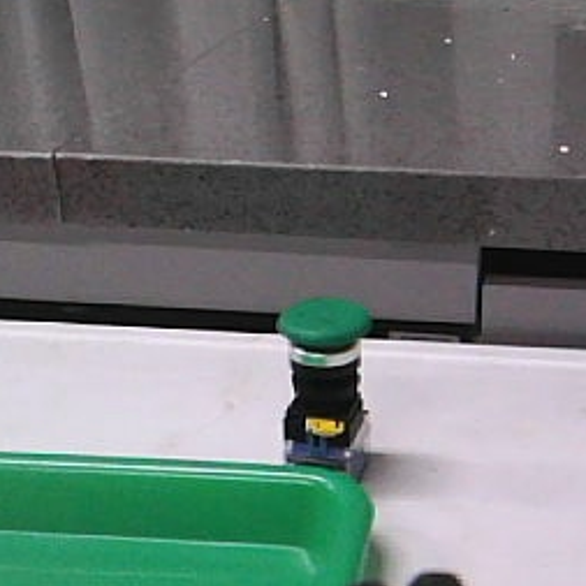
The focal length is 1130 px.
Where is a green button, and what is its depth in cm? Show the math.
Position in the image: (320, 323)
Edge pixels: (279, 324), (371, 324)
Apparent size = 371 − 279 = 92 px
True size ≈ 3.7 cm
Distance from the camera = focal length × true size ÷ apparent size = 1130 × 3.7 ÷ 92 = 45.4 cm
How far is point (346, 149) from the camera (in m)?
0.603
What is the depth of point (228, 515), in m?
0.442
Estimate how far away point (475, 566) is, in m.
0.432
